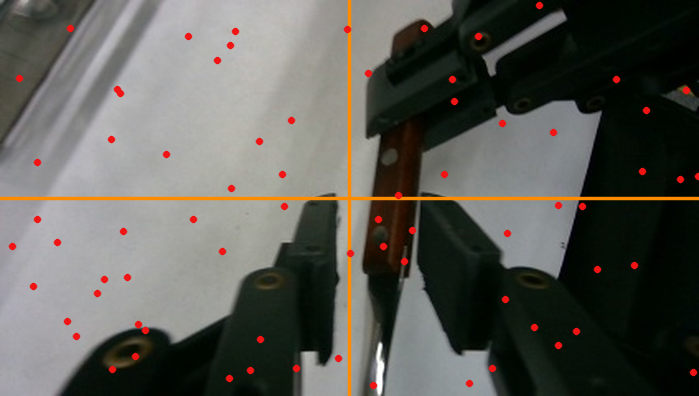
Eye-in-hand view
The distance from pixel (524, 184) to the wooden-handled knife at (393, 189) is 4.1 in.
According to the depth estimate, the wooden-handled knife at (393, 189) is 3.8 in from the camera.
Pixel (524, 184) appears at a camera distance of 6.8 in.
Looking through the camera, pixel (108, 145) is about 6.0 in away.
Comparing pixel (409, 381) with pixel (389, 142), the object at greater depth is pixel (409, 381).
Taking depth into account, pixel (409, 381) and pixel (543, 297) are 4.2 in apart.
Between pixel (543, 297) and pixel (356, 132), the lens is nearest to pixel (543, 297).
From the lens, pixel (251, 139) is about 6.3 in away.
